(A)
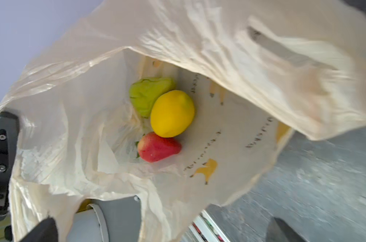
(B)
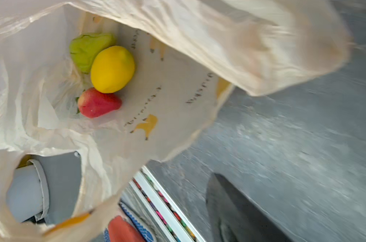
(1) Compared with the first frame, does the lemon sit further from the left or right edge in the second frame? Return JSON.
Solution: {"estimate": "right"}
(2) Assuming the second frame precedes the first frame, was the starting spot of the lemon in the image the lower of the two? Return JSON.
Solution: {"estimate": "no"}
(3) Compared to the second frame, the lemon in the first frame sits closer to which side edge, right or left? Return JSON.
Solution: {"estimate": "right"}
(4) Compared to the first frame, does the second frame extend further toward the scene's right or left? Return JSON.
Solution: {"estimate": "right"}
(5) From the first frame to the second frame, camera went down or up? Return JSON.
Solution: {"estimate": "down"}
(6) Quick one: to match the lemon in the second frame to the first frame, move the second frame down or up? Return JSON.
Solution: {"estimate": "down"}
